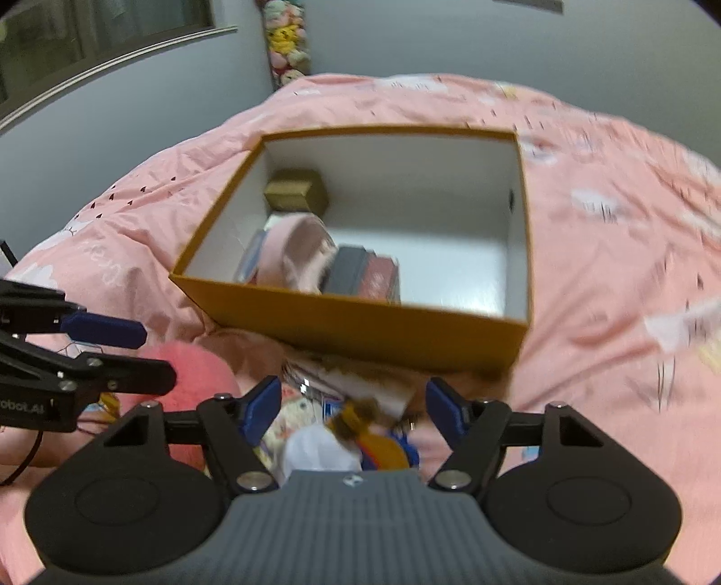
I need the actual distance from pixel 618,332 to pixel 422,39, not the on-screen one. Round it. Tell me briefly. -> I get 2.09 m.
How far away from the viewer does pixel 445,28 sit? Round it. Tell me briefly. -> About 1.44 m from the camera.
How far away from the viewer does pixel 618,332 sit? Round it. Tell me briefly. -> It's roughly 0.23 m from the lens.
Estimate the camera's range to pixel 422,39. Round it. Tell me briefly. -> Roughly 1.54 m from the viewpoint.
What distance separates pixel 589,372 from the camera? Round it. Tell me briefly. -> Roughly 0.20 m from the viewpoint.
